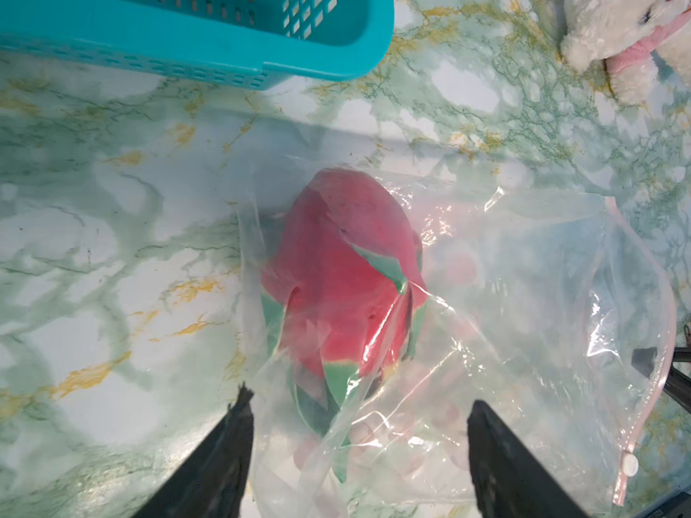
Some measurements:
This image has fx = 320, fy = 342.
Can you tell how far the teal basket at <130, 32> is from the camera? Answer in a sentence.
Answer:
The depth of the teal basket at <130, 32> is 10.6 centimetres.
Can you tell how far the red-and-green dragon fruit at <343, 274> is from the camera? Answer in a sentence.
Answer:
The depth of the red-and-green dragon fruit at <343, 274> is 16.5 centimetres.
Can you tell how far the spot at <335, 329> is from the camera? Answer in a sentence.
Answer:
The depth of the spot at <335, 329> is 16.6 centimetres.
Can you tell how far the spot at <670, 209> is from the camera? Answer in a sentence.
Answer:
The depth of the spot at <670, 209> is 47.1 centimetres.
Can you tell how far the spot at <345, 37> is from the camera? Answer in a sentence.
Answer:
The depth of the spot at <345, 37> is 15.6 centimetres.
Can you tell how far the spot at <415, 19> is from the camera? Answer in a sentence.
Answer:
The depth of the spot at <415, 19> is 27.8 centimetres.
